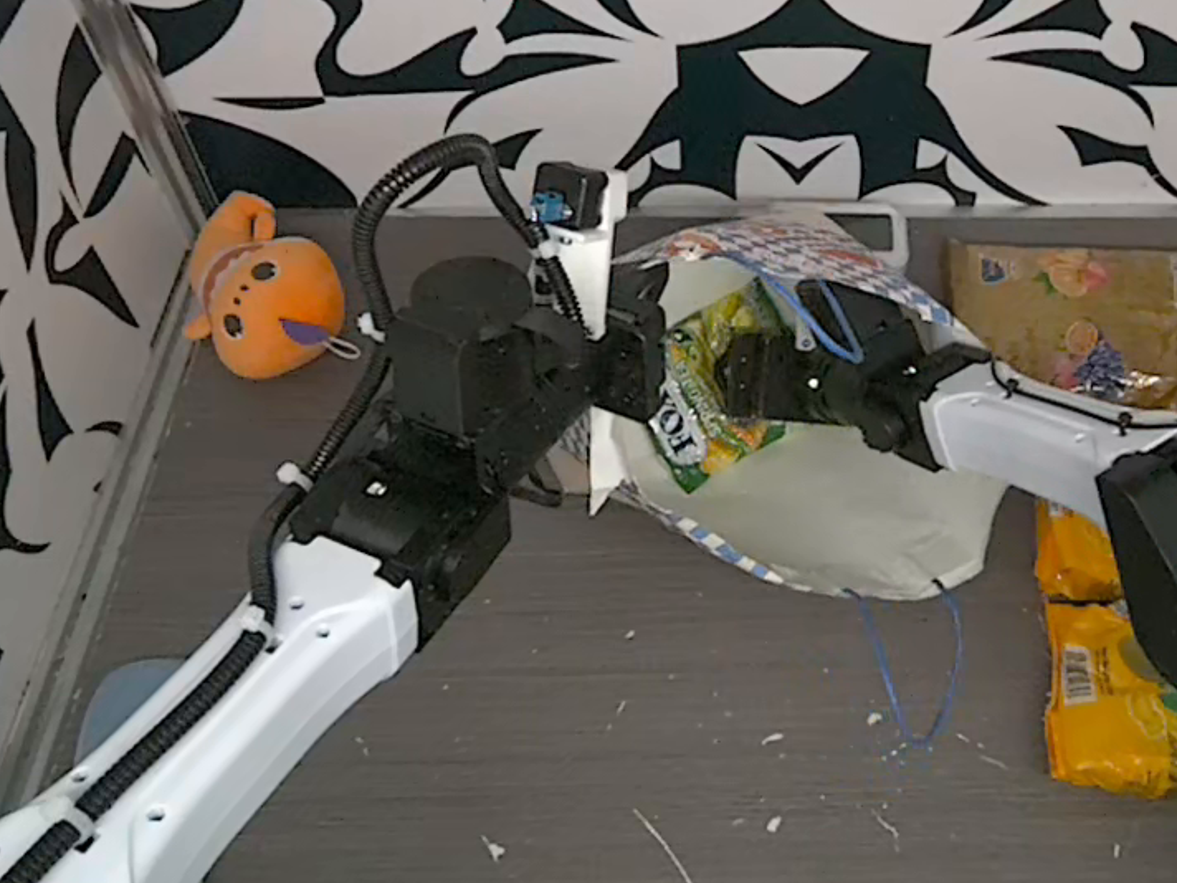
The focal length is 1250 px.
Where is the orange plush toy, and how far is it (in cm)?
(270, 288), 105.8 cm
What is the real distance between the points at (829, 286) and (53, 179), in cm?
69.0
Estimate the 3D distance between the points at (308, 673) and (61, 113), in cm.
74.5
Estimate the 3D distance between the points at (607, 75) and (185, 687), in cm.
77.5
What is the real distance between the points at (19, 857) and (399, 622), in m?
0.166
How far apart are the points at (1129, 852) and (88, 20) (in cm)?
105.5
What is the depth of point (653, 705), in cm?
92.0
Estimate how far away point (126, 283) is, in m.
1.140
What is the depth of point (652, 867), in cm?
85.0
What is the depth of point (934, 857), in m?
0.850
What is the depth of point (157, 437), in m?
1.108
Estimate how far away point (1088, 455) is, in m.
0.660
